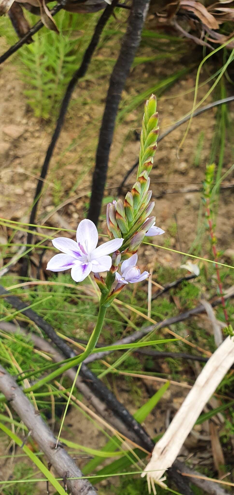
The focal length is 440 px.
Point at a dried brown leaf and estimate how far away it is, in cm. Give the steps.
Location: (217, 450)
Opposite edges: (211, 421), (221, 476)
Span in pixels = √((221 − 211)² + (476 − 421)²) = 56 px
Physical span ≈ 3.8 cm
Depth = focal length × physical span ÷ span in pixels = 440 × 3.8 ÷ 56 = 29.9 cm
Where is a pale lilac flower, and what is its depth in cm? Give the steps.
Location: (83, 252)
Opposite edges: (47, 265), (123, 239)
Span in pixels = √((123 − 47)² + (265 − 239)²) = 80 px
Physical span ≈ 2.9 cm
Depth = focal length × physical span ÷ span in pixels = 440 × 2.9 ÷ 80 = 15.9 cm
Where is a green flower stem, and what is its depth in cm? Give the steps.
Location: (81, 356)
Opposite edges: (27, 393), (109, 272)
Span in pixels = √((109 − 27)² + (393 − 272)²) = 146 px
Physical span ≈ 5.5 cm
Depth = focal length × physical span ÷ span in pixels = 440 × 5.5 ÷ 146 = 16.6 cm
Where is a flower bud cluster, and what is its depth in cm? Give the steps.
Location: (140, 195)
Opposite edges: (123, 259), (155, 97)
Span in pixels = √((155 − 123)² + (259 − 97)²) = 165 px
Physical span ≈ 5.8 cm
Depth = focal length × physical span ÷ span in pixels = 440 × 5.8 ÷ 165 = 15.5 cm
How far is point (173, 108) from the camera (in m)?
0.426
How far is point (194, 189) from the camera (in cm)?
41.3
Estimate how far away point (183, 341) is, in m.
0.342
